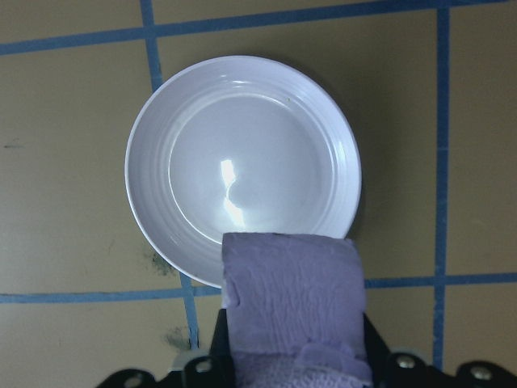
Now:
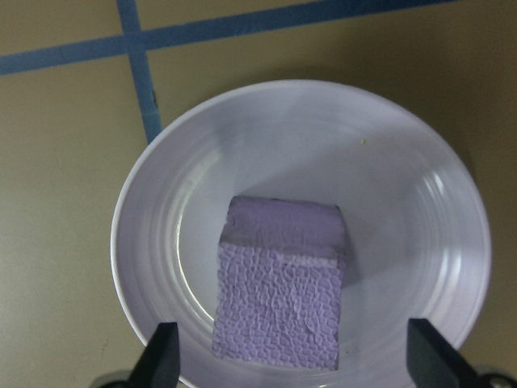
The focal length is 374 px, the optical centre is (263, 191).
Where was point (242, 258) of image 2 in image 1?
moved
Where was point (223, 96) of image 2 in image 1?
[203, 65]
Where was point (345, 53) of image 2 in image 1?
[280, 45]
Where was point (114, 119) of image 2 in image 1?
[132, 81]
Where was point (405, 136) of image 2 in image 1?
[314, 96]
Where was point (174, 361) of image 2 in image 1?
on the gripper
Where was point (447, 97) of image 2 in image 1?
[343, 75]
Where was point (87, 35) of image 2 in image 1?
[119, 25]
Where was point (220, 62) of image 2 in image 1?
[203, 47]
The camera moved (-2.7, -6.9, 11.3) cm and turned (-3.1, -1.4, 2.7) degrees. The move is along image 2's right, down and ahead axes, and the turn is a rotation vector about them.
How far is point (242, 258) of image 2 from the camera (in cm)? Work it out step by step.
Match in image 1: it moved, so can't triangulate
Estimated depth ≈ 16.7 cm
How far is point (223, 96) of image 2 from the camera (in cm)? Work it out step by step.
Match in image 1: (203, 65)
Lens distortion: small
Corrected for the turn = (203, 65) rotated by (3.1, 1.4, -2.7) degrees = (205, 45)
Shift in y = 45 - 96 = -51 px
Pixels from centre = 45 - 191 = -146 px
Depth = (focal length × move down - pixels from centre × move ahead) / shift = (374 × (-6.9) - (-146) × 11.3) / (-51) = (-2580.6 - (-1649.8)) / (-51) = -930.8 / (-51) = 18.3 cm
